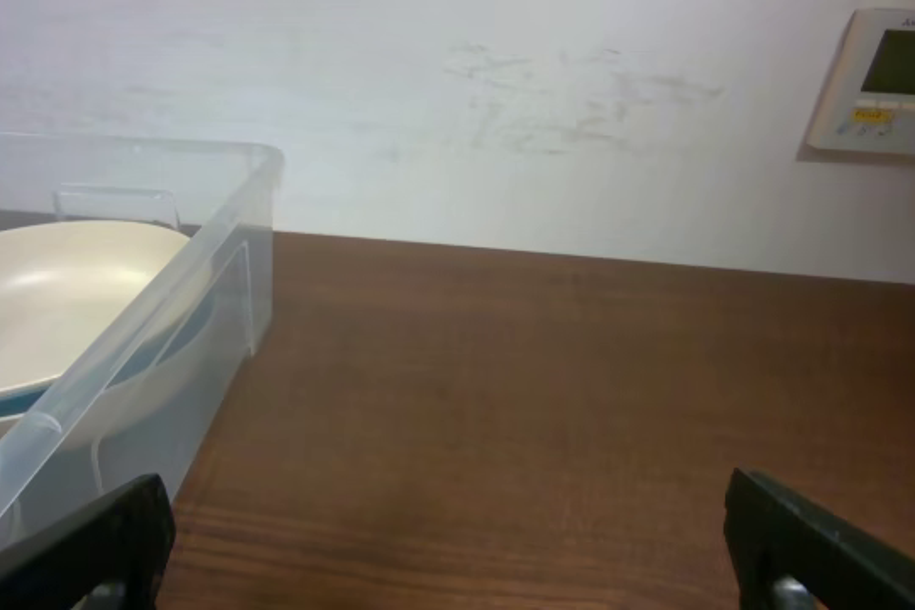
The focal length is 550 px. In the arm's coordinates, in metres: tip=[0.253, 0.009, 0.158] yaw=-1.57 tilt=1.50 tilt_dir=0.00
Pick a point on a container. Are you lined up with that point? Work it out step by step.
Container: at (114, 424)
Where the gripper would land if it went straight down: below the image
Gap right in the image ≈ -0.123 m
Gap up in the image ≈ 0.097 m
Image right, in the arm's axes = (cos(yaw), sin(yaw)) = (cos(-1.57), sin(-1.57)) = (0.001, -1.000)
Image up, in the arm's axes = (-sin(yaw), cos(yaw)) = (1.000, 0.001)
Move = gap right × image right + gap up × image up = -0.123 × (0.001, -1.000) + 0.097 × (1.000, 0.001) = (0.097, 0.123) m
Target = tip + move = (0.253, 0.009) + (0.097, 0.123) = (0.350, 0.132) m
Distance to move = √(0.097² + 0.123²) = 0.157 m
Lined up (within 0.02 m)? 0.157 ≥ 0.02, so no
